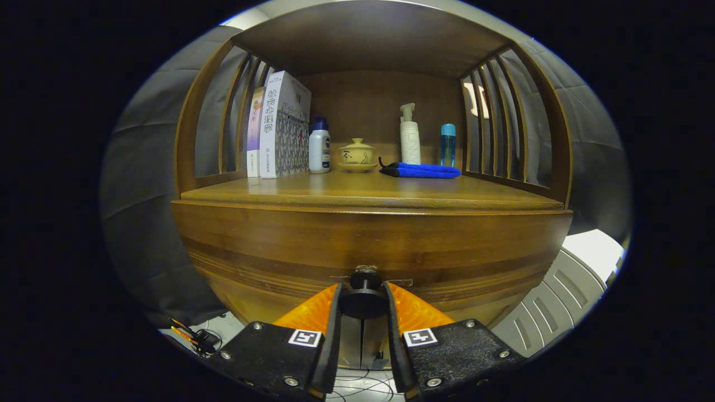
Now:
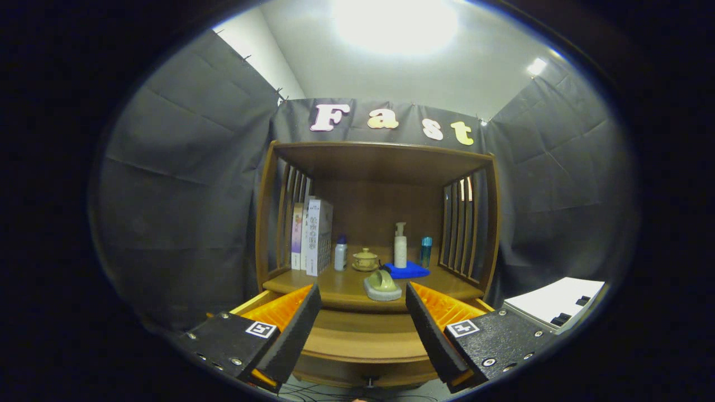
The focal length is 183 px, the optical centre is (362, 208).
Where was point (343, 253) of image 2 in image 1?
[322, 143]
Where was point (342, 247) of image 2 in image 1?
[319, 133]
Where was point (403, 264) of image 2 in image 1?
[417, 161]
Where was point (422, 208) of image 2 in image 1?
[436, 100]
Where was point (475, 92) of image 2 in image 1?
out of view
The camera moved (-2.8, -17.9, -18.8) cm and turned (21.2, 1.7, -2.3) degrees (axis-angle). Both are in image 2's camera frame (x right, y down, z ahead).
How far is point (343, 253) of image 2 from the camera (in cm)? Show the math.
In image 1: (322, 143)
Lens distortion: too large to triangulate
Depth by eye ≈ 55.9 cm
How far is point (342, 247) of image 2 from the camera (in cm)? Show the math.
In image 1: (319, 133)
Lens distortion: too large to triangulate
Depth by eye ≈ 55.8 cm
